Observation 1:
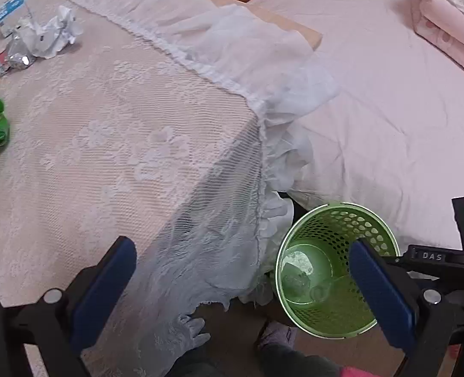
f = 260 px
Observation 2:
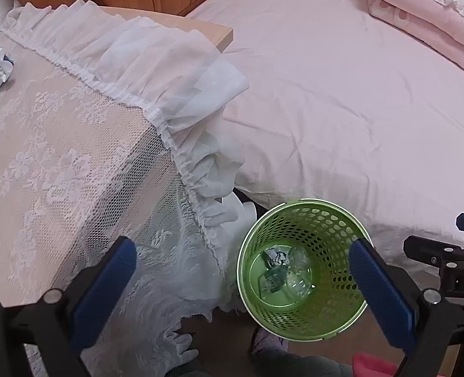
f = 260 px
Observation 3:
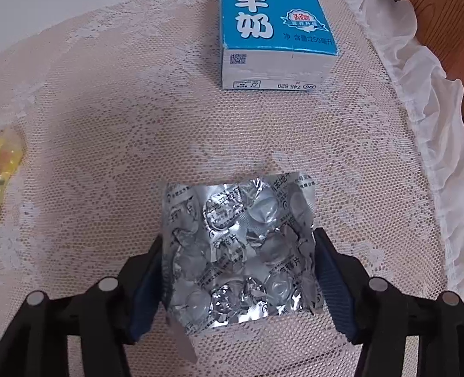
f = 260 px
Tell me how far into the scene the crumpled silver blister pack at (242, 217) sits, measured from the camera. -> 11.2cm
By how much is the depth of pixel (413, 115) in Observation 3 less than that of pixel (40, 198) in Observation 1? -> 2.5cm
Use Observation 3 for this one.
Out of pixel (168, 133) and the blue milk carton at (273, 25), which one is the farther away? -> pixel (168, 133)
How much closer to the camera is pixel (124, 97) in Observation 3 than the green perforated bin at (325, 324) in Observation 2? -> 28.6cm
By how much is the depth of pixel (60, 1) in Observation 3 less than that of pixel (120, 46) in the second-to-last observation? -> 5.9cm
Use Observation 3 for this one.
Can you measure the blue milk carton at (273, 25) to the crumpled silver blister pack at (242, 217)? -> 10.1cm
